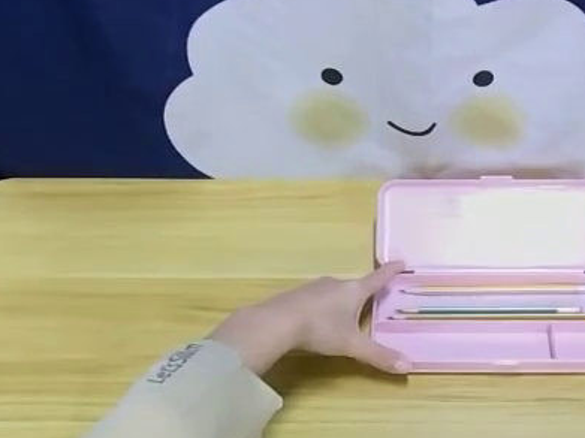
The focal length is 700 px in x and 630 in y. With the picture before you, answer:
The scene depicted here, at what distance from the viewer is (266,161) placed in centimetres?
68.5

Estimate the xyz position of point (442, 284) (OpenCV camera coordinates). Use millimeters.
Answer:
(121, 60, 558)

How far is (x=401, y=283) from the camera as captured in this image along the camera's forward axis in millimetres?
569

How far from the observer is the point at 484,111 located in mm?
593

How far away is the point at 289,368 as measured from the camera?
1.777 ft

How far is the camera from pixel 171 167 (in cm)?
71.8

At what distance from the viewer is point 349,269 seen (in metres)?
0.586

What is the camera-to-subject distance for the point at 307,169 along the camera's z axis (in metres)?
0.680

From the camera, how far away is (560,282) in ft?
1.772

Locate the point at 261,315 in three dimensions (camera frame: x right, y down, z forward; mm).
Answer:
(-18, 69, 467)

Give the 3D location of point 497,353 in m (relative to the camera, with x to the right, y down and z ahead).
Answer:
(0.150, 0.111, 0.503)

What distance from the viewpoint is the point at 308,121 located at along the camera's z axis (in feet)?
2.097

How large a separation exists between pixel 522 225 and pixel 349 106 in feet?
0.624

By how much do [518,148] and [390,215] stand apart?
0.476 feet
